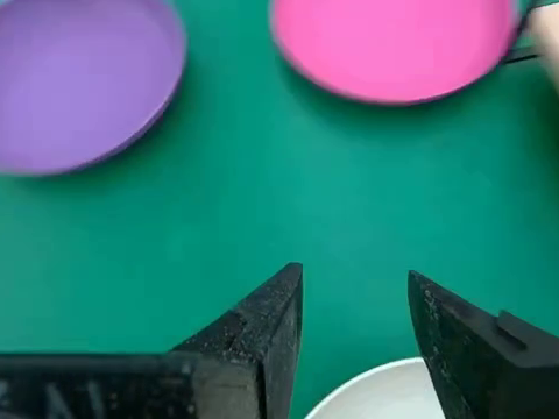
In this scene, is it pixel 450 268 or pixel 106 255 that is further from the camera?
pixel 106 255

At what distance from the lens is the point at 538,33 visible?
247 millimetres

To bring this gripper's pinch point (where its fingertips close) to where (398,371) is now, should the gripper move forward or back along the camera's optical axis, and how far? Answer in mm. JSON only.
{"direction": "forward", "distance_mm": 97}

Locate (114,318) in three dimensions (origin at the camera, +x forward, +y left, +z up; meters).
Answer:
(0.258, 0.108, -0.072)

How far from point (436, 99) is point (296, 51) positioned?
0.389 ft

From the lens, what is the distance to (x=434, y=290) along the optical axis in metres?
0.083

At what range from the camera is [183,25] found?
1.138ft

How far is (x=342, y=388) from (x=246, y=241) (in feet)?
0.375

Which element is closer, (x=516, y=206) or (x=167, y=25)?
(x=516, y=206)

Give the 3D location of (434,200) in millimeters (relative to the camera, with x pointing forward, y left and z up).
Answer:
(260, -111, 6)

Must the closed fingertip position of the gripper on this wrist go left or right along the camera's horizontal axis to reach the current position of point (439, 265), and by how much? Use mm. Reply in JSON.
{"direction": "right", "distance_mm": 87}

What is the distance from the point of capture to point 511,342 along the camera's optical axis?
0.058 metres

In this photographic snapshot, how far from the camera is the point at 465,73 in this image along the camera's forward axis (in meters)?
0.277

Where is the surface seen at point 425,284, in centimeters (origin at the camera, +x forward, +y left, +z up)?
(8.8, -3.5, -1.8)

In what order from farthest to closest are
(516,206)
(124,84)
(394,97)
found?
(124,84), (394,97), (516,206)

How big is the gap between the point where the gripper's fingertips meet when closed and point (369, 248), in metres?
0.153

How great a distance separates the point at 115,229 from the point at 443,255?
0.757ft

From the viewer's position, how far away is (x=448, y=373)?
0.075m

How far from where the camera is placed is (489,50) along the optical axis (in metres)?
0.279

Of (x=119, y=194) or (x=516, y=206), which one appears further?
(x=119, y=194)

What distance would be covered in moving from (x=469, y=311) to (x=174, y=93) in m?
0.301

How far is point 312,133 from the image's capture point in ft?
0.957

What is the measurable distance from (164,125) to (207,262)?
0.396 feet

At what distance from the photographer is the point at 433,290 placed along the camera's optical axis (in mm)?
83

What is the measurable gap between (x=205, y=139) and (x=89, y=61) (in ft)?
0.431

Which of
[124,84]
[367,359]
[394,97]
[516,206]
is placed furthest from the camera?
[124,84]

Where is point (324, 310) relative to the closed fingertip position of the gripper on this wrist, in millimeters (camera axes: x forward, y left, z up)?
(136, -9, -47)
